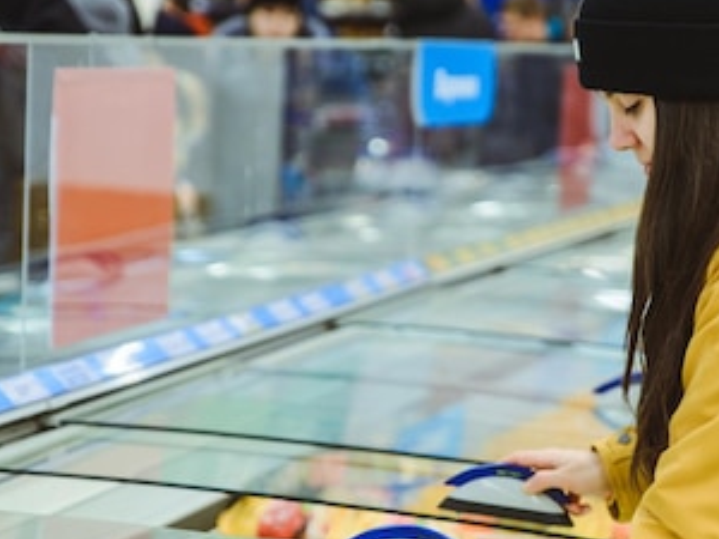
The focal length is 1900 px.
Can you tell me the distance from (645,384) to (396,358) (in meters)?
1.73

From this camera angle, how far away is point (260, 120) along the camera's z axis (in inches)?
178

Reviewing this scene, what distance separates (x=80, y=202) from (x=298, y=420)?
1.72ft

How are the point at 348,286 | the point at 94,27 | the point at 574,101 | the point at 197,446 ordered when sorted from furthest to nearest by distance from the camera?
the point at 574,101 > the point at 94,27 > the point at 348,286 > the point at 197,446

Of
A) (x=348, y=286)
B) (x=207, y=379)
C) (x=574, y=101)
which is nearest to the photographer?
(x=207, y=379)

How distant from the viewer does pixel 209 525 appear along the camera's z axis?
2.48m

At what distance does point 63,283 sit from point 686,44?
5.07ft

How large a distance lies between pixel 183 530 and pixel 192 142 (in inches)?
69.7

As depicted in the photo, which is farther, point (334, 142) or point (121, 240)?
point (334, 142)

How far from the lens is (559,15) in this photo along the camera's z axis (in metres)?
10.1

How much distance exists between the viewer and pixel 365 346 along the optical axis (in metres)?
3.83

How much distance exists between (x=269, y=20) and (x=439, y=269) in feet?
6.62

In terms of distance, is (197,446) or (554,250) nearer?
(197,446)

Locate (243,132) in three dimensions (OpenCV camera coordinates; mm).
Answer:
(-269, -317, 4446)

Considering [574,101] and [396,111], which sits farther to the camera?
[574,101]

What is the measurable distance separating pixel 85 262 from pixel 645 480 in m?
1.41

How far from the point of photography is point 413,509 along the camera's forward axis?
246 cm

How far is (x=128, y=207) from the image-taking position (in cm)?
338

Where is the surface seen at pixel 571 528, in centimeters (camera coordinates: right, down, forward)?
(26, 32, 233)

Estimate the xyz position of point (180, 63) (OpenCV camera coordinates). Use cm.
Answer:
(-34, -40, 369)

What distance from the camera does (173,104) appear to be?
145 inches

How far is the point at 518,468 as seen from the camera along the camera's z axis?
2383 mm

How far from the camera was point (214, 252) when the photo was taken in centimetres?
413
